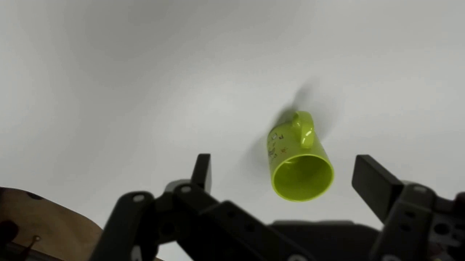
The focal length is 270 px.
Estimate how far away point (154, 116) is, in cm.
42.5
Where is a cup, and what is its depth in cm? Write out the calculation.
Pixel: (300, 167)
Opposite edges: (280, 124), (311, 198)
Apparent span = sqrt((311 - 280)^2 + (198 - 124)^2) = 80 px
True span ≈ 12.1 cm
Distance from the camera = focal length * true span / apparent span = 270 * 12.1 / 80 = 40.8 cm
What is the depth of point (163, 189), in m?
0.501
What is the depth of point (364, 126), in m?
0.430
